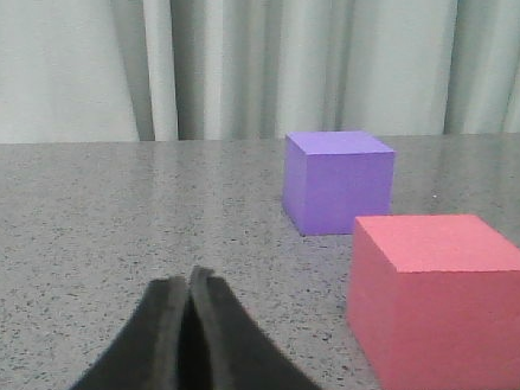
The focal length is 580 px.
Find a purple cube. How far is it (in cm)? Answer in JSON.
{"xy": [339, 172], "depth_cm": 39.3}
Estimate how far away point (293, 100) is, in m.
0.657
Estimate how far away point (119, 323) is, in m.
0.306
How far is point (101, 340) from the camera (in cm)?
28.9
